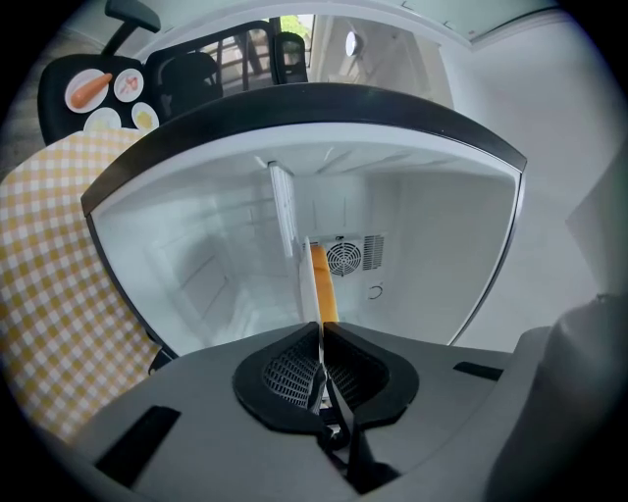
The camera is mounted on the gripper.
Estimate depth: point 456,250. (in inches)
6.6
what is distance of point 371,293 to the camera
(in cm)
37.9
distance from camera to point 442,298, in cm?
20.1
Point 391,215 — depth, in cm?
29.3
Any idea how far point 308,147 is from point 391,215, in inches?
10.9
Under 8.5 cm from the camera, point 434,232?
No.
